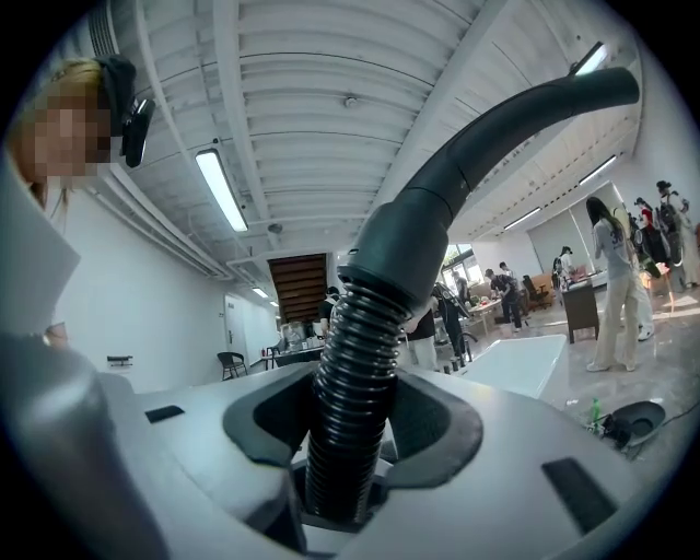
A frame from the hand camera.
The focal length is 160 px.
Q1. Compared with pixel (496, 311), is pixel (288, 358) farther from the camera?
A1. no

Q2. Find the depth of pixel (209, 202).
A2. 1.61 m

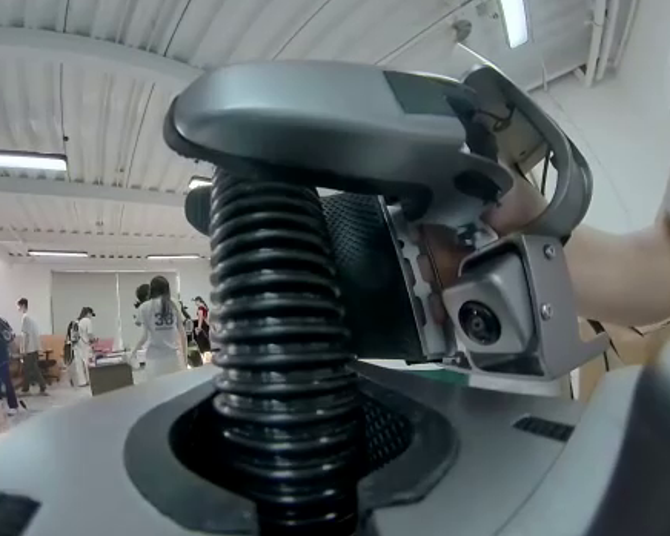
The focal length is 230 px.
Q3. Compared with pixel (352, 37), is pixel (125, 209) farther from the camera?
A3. yes

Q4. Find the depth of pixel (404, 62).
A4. 1.60 m

